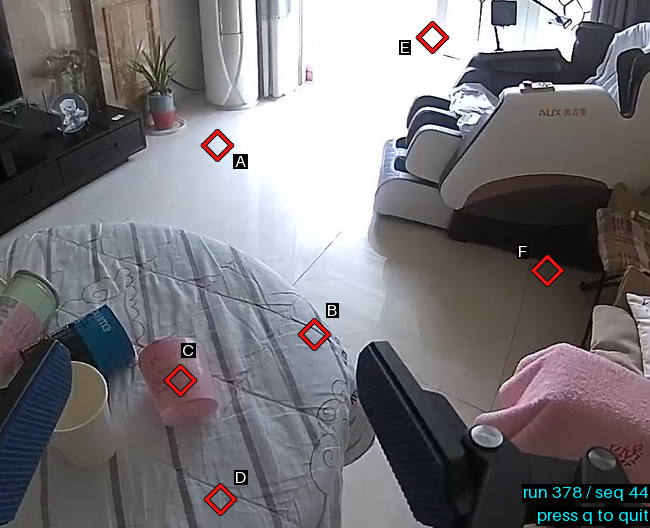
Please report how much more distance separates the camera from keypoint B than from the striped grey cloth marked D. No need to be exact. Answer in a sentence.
From the viewpoint, keypoint B is farther than the striped grey cloth marked D by approximately 16 cm.
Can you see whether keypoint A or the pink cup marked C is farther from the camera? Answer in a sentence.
Of the two, keypoint A and the pink cup marked C, the farther is keypoint A.
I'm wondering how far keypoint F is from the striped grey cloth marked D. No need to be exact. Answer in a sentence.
The actual distance between the striped grey cloth marked D and keypoint F is close to 180 cm.
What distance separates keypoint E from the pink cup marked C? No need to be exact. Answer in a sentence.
From keypoint E to the pink cup marked C it is 274 cm.
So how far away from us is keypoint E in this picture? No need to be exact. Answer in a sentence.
The z-distance from the camera to keypoint E is 253 cm.
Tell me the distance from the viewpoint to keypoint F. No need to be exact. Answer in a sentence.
Looking through the camera, keypoint F is about 180 cm away.
